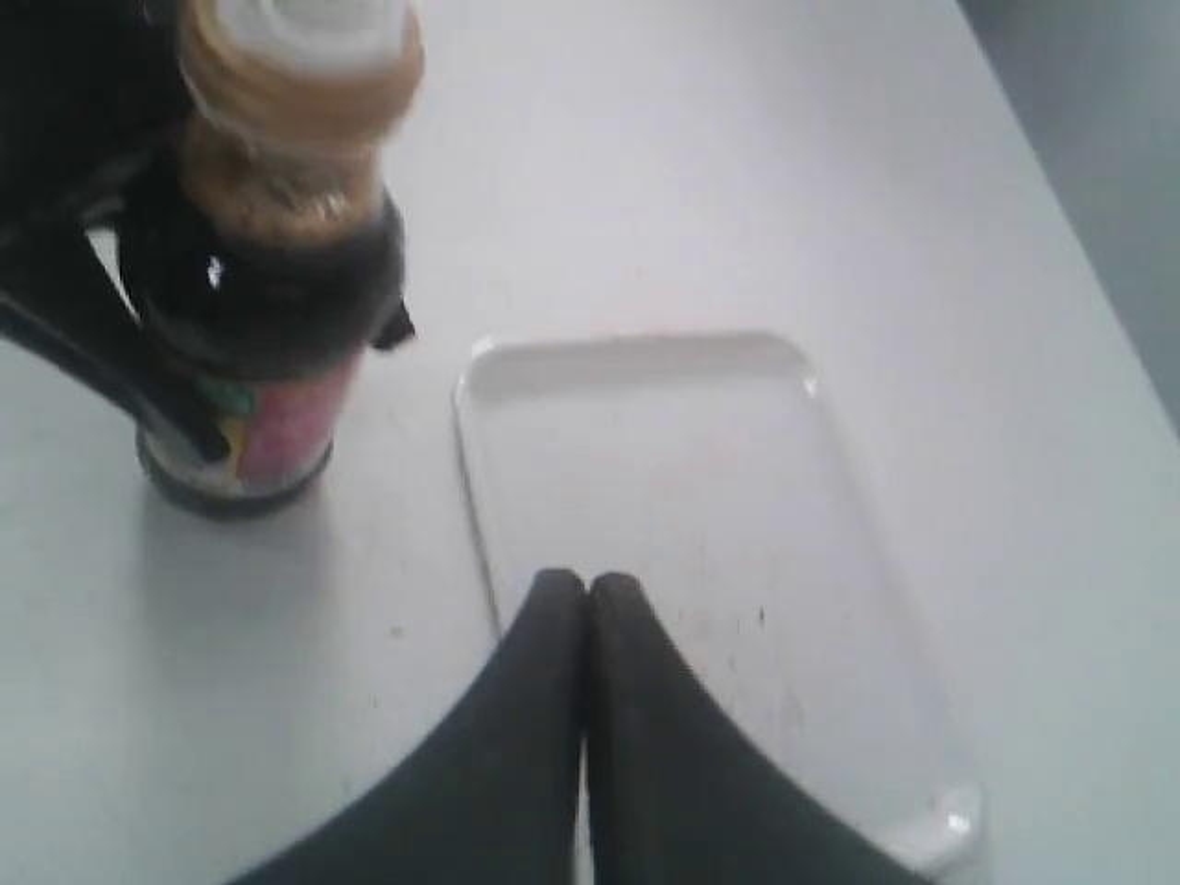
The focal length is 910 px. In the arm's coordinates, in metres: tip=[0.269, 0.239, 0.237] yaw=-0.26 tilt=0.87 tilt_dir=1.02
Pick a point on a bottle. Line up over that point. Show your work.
Bottle: pixel (260, 314)
Spot straight below the gripper: (351, 779)
Offset right in the picture ≈ -0.051 m
Offset up in the picture ≈ 0.086 m
Picture right, in the arm's axes = (cos(yaw), sin(yaw)) = (cos(-0.26), sin(-0.26)) = (0.966, -0.257)
Picture up, in the arm's axes = (-sin(yaw), cos(yaw)) = (0.257, 0.966)
Move = offset right × picture right + offset up × picture up = -0.051 × (0.966, -0.257) + 0.086 × (0.257, 0.966) = (-0.027, 0.096) m
Target = tip + move = (0.269, 0.239) + (-0.027, 0.096) = (0.242, 0.335) m
Length of the move = √((-0.027)² + 0.096²) = 0.100 m
Lined up before moving (within 0.02 m)? 0.100 ≥ 0.02, so no
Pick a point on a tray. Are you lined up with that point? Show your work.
Tray: pixel (812, 480)
Spot straight below the gripper: (351, 779)
Offset right in the picture ≈ 0.200 m
Offset up in the picture ≈ 0.139 m
Picture right, in the arm's axes = (cos(yaw), sin(yaw)) = (cos(-0.26), sin(-0.26)) = (0.966, -0.257)
Picture up, in the arm's axes = (-sin(yaw), cos(yaw)) = (0.257, 0.966)
Move = offset right × picture right + offset up × picture up = 0.200 × (0.966, -0.257) + 0.139 × (0.257, 0.966) = (0.229, 0.083) m
Target = tip + move = (0.269, 0.239) + (0.229, 0.083) = (0.498, 0.322) m
Length of the move = √(0.229² + 0.083²) = 0.244 m
Lined up (within 0.02 m)? 0.244 ≥ 0.02, so no
